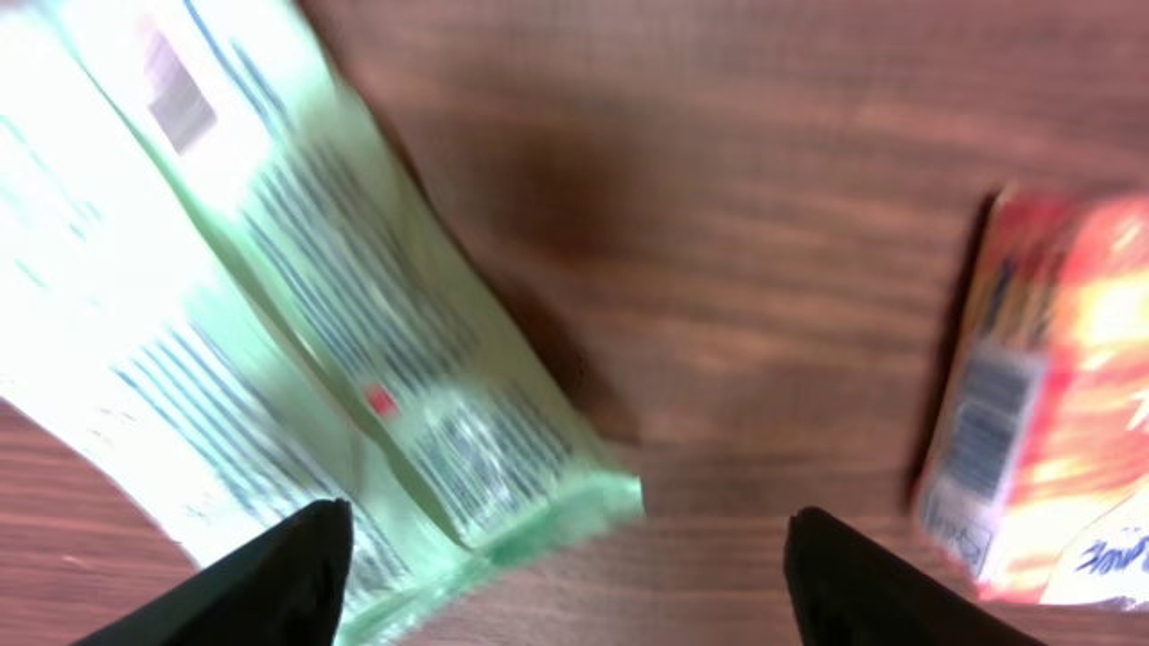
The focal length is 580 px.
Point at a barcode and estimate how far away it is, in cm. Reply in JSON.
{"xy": [182, 110], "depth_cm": 10.5}
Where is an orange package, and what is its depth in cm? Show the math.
Location: (1034, 481)
Edges: (1033, 194), (1033, 602)
Apparent size = 602 − 194 = 408 px
Physical size ≈ 7.9 cm
Distance = focal length × physical size ÷ apparent size = 580 × 7.9 ÷ 408 = 11.2 cm
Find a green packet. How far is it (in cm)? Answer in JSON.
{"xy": [261, 325], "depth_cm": 11.6}
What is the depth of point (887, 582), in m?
0.07
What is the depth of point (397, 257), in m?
0.11
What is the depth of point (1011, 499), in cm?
10.7
